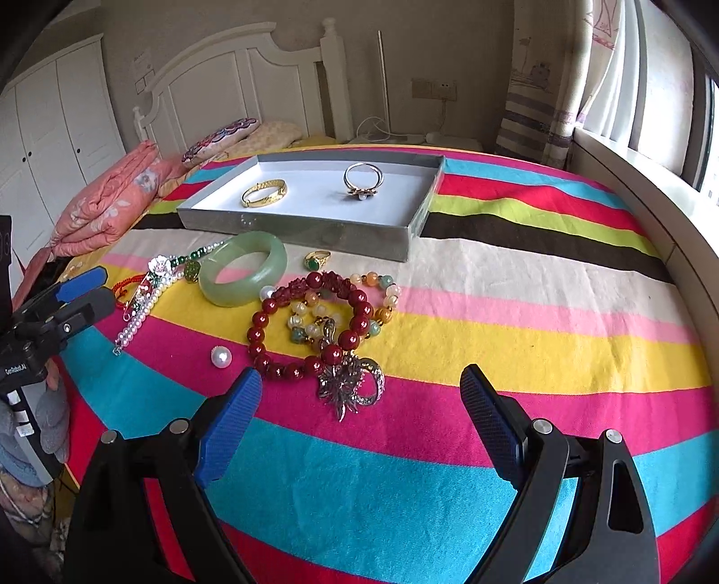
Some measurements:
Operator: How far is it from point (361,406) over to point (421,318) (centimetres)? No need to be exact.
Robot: 7cm
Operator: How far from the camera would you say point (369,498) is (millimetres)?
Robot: I'd say 105mm.
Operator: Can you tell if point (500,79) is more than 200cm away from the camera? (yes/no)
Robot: no
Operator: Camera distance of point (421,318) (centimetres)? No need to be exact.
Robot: I'd estimate 17cm.
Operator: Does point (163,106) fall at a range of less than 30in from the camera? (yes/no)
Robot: no
